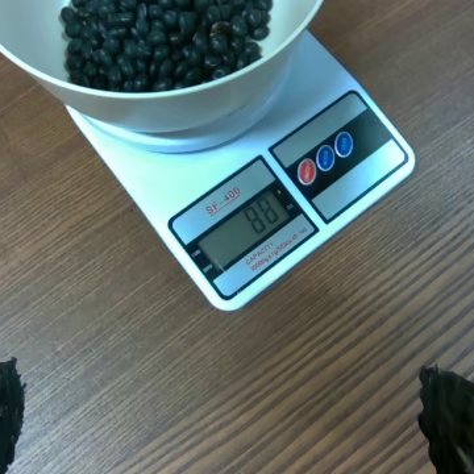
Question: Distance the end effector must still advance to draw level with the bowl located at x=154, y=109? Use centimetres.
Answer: Roughly 11.2 cm.

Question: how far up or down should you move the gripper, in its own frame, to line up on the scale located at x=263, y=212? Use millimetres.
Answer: It's 22 mm down in the gripper's frame.

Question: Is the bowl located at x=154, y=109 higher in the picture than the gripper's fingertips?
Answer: Yep.

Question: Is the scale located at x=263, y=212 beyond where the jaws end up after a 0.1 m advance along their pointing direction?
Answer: Yep.

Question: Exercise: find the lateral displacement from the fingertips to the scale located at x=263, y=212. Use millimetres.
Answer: That's 19 mm right.

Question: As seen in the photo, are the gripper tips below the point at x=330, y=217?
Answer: Yep.

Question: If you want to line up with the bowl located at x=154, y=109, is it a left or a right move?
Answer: Left, I think.

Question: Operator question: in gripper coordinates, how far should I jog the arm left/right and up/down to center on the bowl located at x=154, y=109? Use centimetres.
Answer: Move the gripper 3.2 cm left and 4.2 cm up.

